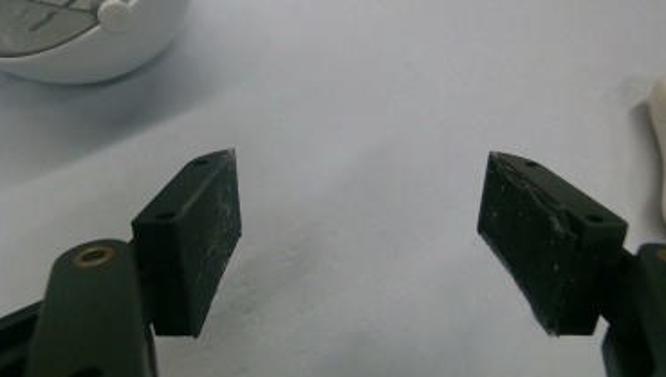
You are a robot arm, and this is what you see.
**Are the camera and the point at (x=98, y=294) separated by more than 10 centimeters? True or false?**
False.

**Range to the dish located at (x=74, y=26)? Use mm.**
Approx. 122 millimeters.

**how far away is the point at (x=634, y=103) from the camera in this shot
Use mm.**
Approx. 205 millimeters.

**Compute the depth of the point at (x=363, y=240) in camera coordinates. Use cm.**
Approx. 14.9 centimeters.

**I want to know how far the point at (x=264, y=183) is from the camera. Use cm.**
Approx. 15.3 centimeters.

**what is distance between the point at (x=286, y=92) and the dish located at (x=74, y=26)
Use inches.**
Approx. 3.1 inches.

